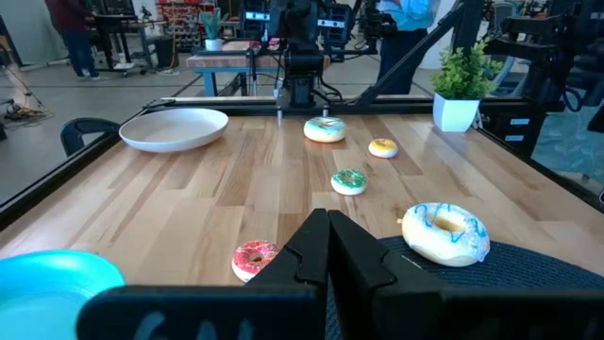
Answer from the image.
Would it be a mistake to describe the large pink-frosted donut at (257, 253) as being to the left of the white frosted donut at (445, 234) in this photo?
No
If I want to set a napkin beside the white frosted donut at (445, 234) on the side away from the large pink-frosted donut at (257, 253), which side of the white frosted donut at (445, 234) is that in the image, right or left?
Right
